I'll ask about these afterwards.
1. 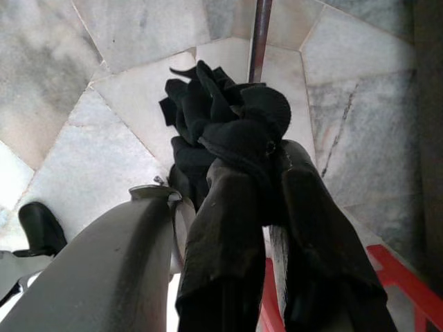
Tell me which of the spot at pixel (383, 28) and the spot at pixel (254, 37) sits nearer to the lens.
The spot at pixel (254, 37)
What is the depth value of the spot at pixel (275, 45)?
~0.630 m
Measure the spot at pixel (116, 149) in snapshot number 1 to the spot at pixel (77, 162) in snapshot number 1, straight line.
~0.096 m
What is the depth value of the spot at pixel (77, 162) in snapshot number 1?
~0.637 m
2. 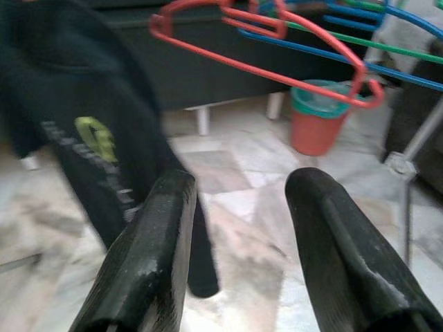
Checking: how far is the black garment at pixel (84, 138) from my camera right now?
~0.354 m
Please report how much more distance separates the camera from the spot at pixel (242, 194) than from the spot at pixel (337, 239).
~1.060 m
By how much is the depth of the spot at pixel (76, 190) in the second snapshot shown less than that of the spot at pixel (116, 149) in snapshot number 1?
0.202 m
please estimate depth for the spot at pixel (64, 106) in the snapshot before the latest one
~0.624 m
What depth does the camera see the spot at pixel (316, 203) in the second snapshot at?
~0.076 m
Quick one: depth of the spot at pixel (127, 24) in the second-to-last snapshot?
~0.611 m
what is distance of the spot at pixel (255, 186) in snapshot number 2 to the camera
~1.163 m
